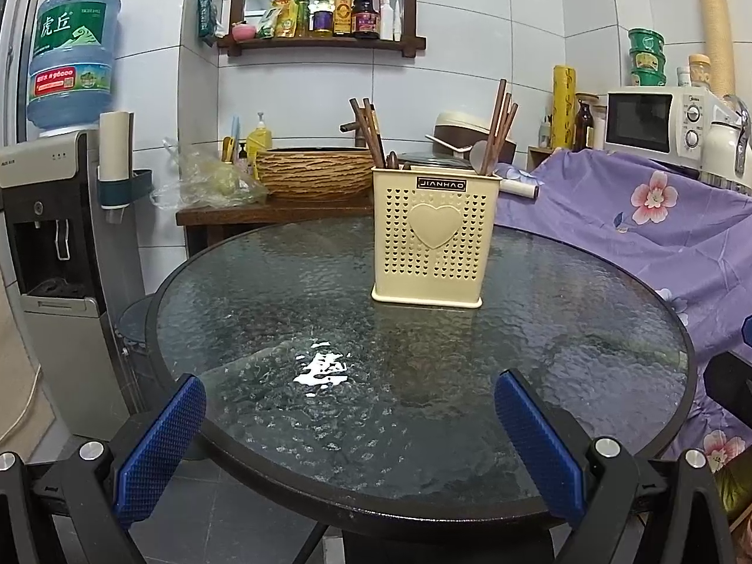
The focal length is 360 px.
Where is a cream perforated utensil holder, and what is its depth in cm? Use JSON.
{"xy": [432, 239], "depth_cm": 39.0}
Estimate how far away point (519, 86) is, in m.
1.275
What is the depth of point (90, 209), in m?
0.692
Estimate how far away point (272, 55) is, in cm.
117.3
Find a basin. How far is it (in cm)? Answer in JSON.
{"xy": [311, 174], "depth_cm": 94.0}
